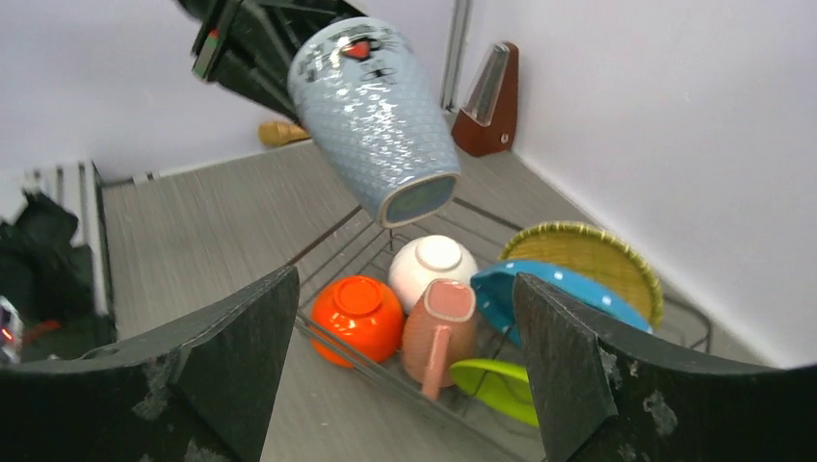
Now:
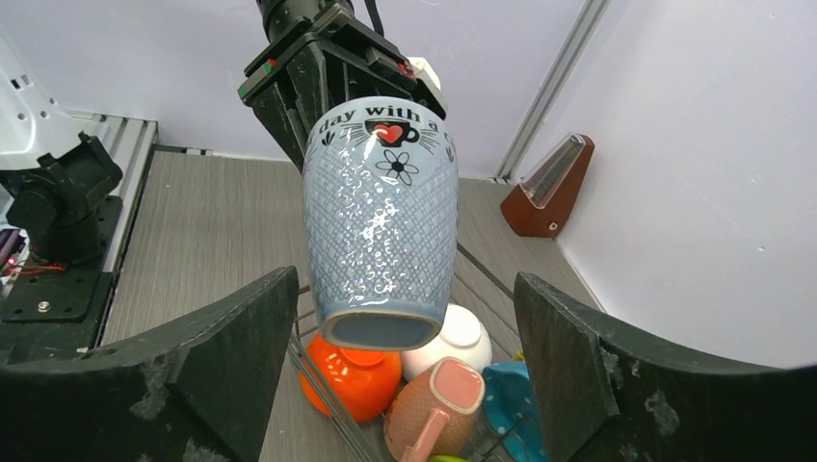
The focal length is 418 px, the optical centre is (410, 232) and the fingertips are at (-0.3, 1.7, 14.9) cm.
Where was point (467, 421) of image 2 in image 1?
[468, 326]
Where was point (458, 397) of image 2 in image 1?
[453, 310]
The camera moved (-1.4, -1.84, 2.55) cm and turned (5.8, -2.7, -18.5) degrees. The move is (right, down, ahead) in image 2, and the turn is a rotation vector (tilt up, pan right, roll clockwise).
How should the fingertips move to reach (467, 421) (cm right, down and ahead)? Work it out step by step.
In image 1: (468, 326)
Lens distortion: small
With the camera's turn undone = (468, 326) rotated by (-5.8, 2.7, 18.5) degrees = (449, 389)
Shift in y = 389 − 421 = -32 px
Pixels from centre = 389 − 232 = 157 px
Depth = (focal length × move down − pixels from centre × move ahead) / shift = (418 × (-1.84) − 157 × 2.55) / (-32) = (-769.12 − 400.35) / (-32) = -1169.47 / (-32) = 36.5 cm
Right of the camera ≈ 5.0 cm
Down from the camera ≈ 16.7 cm
From the fingertips = (right, down, depth) − fingertips = (5.0, 16.7, 36.5) − (-0.3, 1.7, 14.9) = (5.3, 15.0, 21.6) cm
Between the fingers? no
